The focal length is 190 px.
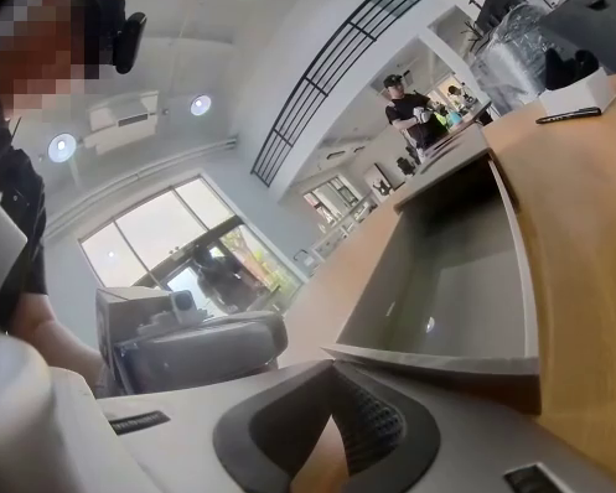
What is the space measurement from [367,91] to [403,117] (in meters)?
2.980

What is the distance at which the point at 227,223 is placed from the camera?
18.615 feet

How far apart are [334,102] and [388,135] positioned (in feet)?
13.700

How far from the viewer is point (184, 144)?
5080 mm

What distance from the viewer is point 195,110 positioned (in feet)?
14.185

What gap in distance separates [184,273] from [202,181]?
317.8 centimetres

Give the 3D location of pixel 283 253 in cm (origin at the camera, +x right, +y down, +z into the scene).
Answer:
(-77.5, 20.7, 585.0)

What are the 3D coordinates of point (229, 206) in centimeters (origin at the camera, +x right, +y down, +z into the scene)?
(-251.5, -130.1, 590.2)

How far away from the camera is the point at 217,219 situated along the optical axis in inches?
221.27

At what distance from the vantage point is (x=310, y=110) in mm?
4578

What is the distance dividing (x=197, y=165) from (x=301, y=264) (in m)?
4.706

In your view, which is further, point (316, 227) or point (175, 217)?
point (316, 227)

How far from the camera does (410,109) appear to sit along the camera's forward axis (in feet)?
6.014

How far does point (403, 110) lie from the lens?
1889 mm

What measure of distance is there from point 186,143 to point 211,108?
1.327 meters

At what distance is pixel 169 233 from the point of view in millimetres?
4658

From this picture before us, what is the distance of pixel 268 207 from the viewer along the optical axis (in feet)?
20.877

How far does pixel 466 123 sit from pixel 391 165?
24.035 feet

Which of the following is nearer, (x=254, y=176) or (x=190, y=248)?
(x=190, y=248)

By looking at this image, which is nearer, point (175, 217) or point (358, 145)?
point (175, 217)

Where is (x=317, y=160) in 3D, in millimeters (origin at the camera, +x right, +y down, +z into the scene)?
(282, -2936, 6130)
